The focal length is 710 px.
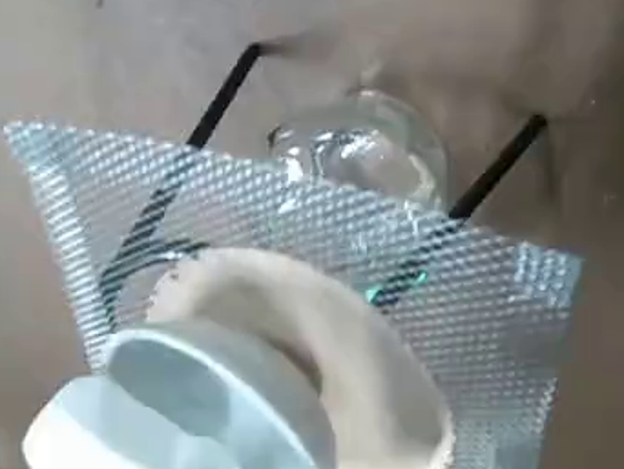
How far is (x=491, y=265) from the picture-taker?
137 millimetres

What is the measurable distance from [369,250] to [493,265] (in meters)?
0.026

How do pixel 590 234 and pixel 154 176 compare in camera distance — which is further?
pixel 590 234

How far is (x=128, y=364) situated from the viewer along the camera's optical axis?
0.496ft

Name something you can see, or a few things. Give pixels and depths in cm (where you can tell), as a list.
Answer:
- clear glass bulb [358, 150]
- square grey mesh plate [497, 296]
- crucible [179, 431]: 14.4 cm

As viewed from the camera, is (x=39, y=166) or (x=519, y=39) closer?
(x=39, y=166)

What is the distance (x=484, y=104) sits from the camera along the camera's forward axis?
9.85 inches

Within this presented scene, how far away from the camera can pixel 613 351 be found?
0.285 meters

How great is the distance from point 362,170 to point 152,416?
0.135 m

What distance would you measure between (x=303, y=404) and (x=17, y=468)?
1.687 ft

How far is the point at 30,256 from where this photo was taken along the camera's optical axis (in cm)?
41.1

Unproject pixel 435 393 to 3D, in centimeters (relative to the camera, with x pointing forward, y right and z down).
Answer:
(15.4, 2.8, 3.5)

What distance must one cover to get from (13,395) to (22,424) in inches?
1.35

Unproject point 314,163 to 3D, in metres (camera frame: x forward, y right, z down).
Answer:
(0.254, 0.001, -0.025)

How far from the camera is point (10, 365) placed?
0.490 m

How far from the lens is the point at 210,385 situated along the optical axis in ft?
0.493

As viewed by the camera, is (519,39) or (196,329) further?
(519,39)

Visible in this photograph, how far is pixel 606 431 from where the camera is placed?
310 mm
